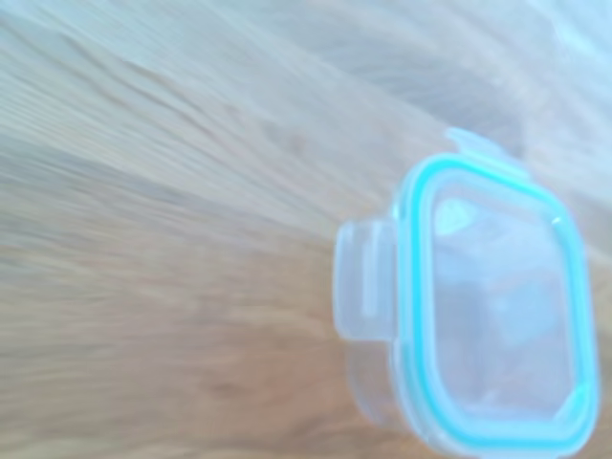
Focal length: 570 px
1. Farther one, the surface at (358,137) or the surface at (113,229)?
The surface at (358,137) is deeper.
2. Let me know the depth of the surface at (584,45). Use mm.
Estimated at 521 millimetres.
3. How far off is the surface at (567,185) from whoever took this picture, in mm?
That's 445 millimetres.
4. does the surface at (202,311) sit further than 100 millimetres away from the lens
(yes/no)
Yes.
